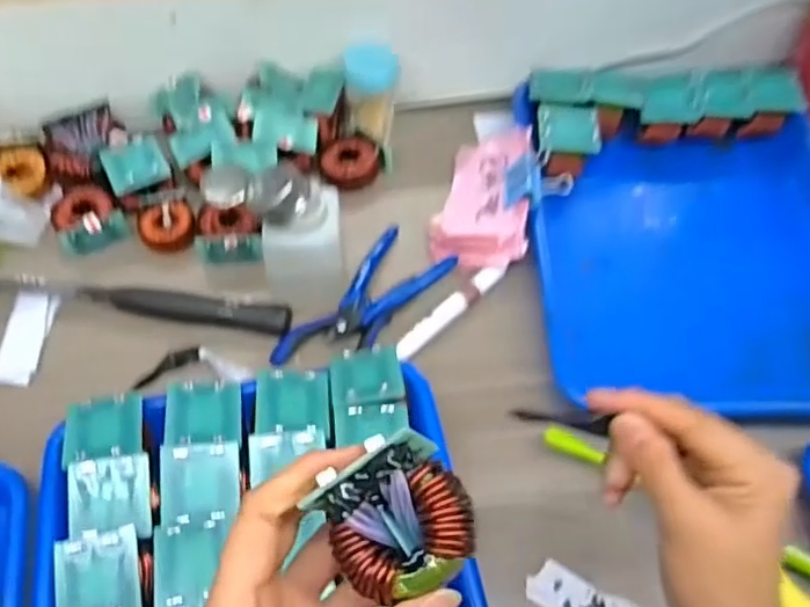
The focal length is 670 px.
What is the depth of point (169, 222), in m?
0.525
